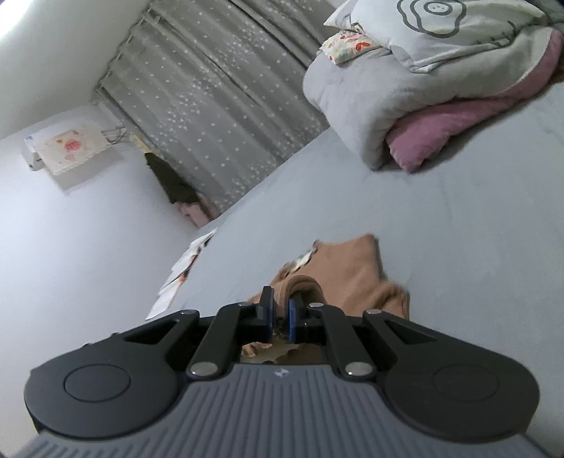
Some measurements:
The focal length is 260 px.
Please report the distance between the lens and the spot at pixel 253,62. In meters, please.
1.998 m.
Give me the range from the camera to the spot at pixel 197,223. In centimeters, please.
255.7 cm.
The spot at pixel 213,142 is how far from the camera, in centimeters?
239.2 cm.
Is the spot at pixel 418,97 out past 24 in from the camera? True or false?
False.
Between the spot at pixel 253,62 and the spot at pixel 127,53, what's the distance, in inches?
55.2 in.
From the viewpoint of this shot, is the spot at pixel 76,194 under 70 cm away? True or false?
False.
